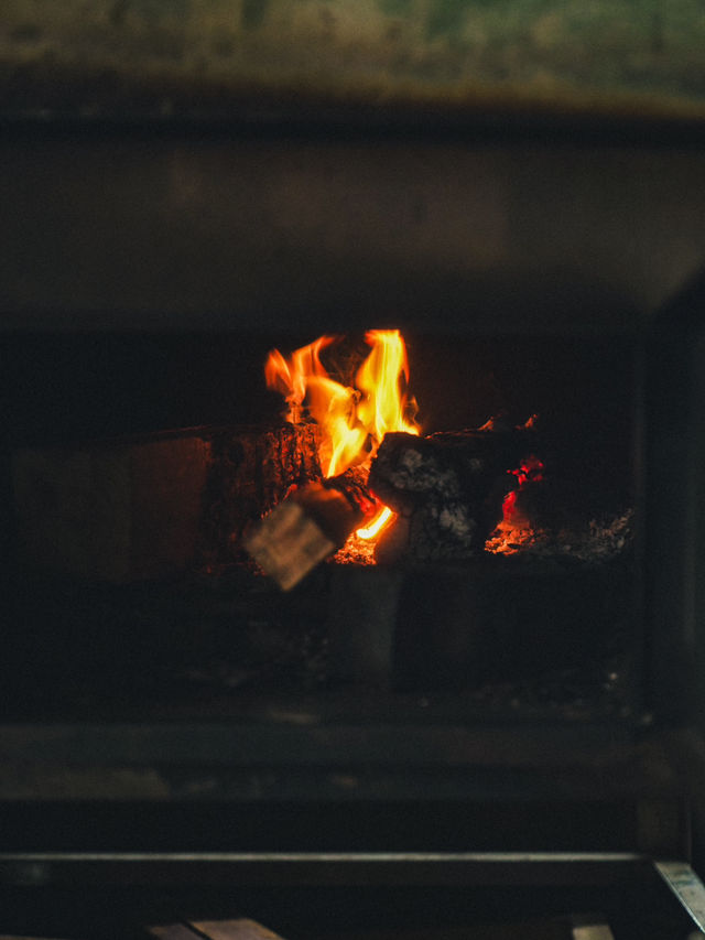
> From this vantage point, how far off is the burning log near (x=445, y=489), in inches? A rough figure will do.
Roughly 45 inches.
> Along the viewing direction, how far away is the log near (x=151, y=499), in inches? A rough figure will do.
It's 44 inches away.
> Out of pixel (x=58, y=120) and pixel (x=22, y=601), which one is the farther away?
pixel (x=22, y=601)
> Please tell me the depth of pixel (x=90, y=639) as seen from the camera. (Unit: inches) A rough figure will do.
It's about 44 inches away.
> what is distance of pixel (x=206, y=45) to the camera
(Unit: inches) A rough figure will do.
37 inches from the camera.
